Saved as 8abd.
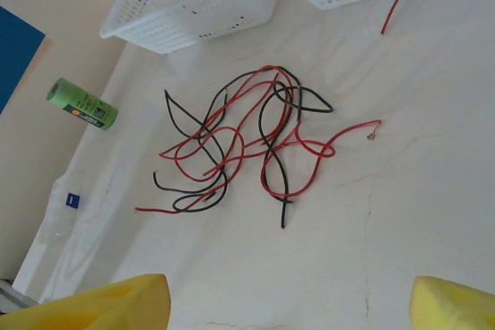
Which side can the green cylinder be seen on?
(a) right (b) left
(b) left
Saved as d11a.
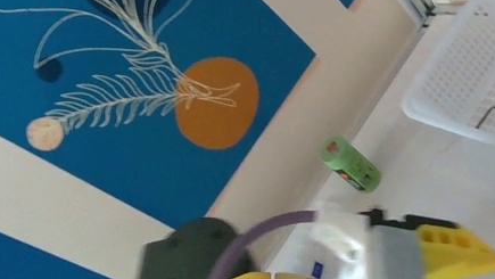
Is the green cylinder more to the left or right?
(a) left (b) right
(b) right
